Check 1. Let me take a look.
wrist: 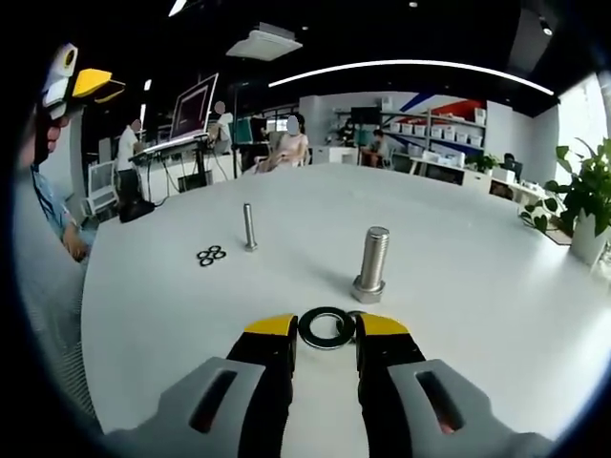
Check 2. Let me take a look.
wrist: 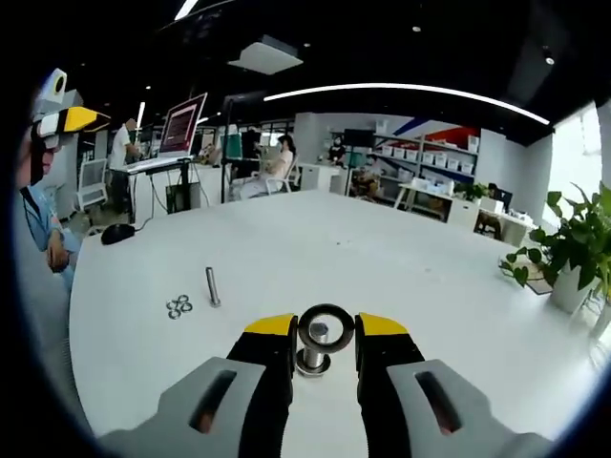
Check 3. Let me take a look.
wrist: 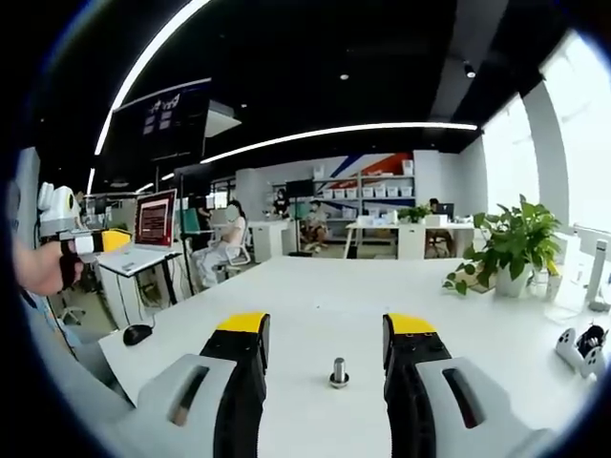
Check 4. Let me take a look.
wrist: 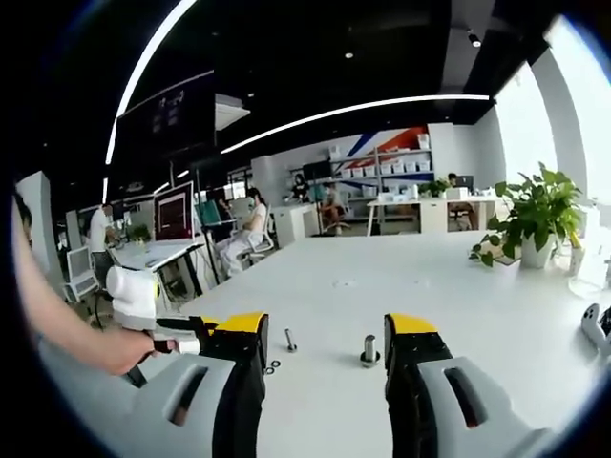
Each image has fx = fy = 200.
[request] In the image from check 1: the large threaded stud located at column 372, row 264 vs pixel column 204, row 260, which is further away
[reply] pixel column 204, row 260
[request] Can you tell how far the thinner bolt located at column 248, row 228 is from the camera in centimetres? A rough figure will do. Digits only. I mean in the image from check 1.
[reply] 24
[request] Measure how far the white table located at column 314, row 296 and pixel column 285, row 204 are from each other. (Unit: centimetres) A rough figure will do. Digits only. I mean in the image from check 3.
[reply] 463
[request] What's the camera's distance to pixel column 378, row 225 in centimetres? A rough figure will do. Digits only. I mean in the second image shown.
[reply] 67
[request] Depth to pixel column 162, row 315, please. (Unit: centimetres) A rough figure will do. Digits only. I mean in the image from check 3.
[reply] 47
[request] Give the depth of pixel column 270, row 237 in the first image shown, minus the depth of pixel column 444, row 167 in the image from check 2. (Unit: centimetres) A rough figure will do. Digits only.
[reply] -387
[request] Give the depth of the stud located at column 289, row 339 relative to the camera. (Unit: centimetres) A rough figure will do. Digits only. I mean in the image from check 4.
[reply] 36
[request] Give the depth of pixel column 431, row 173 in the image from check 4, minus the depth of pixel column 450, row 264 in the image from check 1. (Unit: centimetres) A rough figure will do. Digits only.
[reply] 380
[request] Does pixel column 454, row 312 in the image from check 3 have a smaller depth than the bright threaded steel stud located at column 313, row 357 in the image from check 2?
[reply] No.
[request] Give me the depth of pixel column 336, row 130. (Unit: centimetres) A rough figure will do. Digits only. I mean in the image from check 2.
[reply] 541
